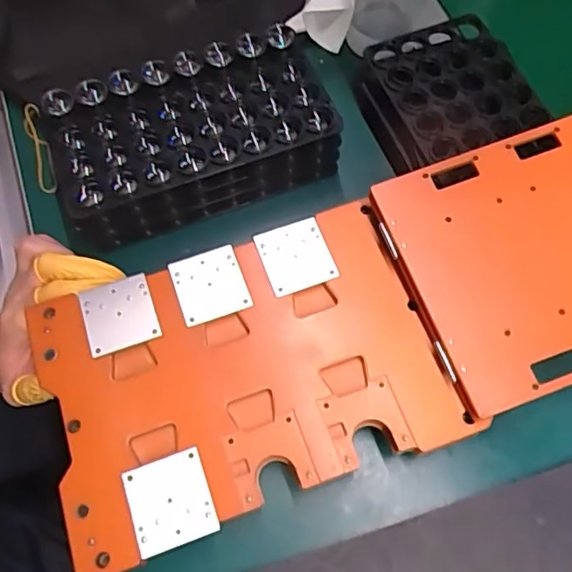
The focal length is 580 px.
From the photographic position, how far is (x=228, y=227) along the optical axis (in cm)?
44.8

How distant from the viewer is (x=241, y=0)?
0.494 meters

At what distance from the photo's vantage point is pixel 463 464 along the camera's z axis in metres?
0.361

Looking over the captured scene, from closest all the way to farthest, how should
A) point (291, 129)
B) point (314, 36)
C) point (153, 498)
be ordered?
point (153, 498)
point (291, 129)
point (314, 36)

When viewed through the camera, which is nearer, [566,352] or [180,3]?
[566,352]

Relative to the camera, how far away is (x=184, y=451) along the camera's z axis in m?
0.334

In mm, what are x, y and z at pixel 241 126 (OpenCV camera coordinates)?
(-31, -112, 403)

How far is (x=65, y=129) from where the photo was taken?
397 millimetres

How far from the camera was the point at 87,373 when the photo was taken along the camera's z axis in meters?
0.354

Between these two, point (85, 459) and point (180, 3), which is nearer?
point (85, 459)

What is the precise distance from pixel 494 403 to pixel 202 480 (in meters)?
0.172

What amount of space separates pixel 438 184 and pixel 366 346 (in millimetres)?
119

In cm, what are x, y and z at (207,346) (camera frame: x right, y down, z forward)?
(-4.9, 3.8, 36.2)

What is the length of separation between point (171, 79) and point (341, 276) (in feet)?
0.611

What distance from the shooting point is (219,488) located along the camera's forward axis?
32.5 centimetres

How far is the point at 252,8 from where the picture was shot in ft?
1.621

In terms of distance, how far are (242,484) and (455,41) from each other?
363 millimetres

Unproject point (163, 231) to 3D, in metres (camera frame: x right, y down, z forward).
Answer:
(-0.092, -0.041, 0.436)

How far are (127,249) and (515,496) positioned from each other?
0.314 metres

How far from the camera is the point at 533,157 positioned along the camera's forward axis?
381mm

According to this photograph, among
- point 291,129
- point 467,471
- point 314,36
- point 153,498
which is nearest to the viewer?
point 153,498

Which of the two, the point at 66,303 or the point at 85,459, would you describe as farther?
the point at 66,303

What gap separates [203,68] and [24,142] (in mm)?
169
